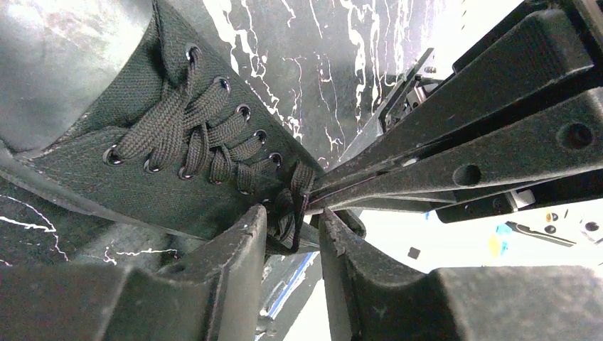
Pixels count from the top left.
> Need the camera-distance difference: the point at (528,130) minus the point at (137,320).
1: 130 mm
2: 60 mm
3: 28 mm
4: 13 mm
2: 60 mm
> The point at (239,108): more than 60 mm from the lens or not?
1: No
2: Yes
2: Yes
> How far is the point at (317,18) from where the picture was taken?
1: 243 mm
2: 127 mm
1: 243 mm
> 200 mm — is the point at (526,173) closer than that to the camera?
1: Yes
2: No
1: Yes
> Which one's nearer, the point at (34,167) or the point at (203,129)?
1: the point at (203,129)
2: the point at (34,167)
2: the point at (34,167)
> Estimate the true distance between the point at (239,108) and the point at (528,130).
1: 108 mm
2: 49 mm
1: 108 mm
